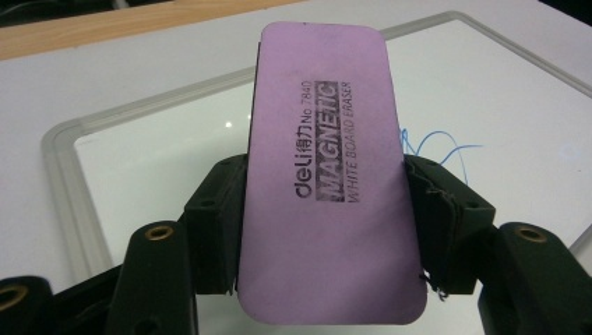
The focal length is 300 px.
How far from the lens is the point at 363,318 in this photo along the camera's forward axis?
7.6 centimetres

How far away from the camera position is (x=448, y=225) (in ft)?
0.234

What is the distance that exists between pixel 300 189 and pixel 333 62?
0.177 feet

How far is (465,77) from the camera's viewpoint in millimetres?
294

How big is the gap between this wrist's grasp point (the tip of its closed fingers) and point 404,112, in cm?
17.0

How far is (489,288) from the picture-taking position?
2.67 inches

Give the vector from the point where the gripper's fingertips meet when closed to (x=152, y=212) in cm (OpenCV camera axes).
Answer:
(-9.4, 1.9, 6.4)

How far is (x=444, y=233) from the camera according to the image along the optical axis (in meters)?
0.073

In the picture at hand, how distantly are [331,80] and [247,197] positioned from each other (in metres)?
0.052

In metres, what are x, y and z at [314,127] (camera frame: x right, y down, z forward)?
(0.006, -0.013, 0.097)

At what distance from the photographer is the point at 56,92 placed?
0.237m

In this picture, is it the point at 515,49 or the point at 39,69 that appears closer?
the point at 39,69

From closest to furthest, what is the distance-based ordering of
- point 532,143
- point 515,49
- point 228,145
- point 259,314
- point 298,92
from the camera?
point 259,314, point 298,92, point 228,145, point 532,143, point 515,49

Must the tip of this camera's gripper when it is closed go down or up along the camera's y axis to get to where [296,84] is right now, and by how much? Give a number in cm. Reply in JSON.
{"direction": "up", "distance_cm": 3.6}

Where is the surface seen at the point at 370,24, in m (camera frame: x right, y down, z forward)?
(0.086, -0.165, 0.348)

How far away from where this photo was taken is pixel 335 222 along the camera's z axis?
0.085 meters

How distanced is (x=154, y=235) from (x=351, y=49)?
0.097 meters

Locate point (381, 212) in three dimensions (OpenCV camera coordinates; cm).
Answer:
(2.5, 1.3, 8.8)

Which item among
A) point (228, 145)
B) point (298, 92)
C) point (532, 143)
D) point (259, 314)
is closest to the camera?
point (259, 314)

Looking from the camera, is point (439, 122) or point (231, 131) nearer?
point (231, 131)

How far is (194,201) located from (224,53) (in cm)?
24.9

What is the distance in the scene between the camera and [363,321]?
7.6 centimetres

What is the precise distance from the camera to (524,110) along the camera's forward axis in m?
0.273

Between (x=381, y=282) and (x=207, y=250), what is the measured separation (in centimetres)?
4.6

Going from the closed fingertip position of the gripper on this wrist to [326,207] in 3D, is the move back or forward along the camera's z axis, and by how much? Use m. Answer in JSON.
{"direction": "back", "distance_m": 0.027}

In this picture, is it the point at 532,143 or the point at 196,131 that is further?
the point at 532,143
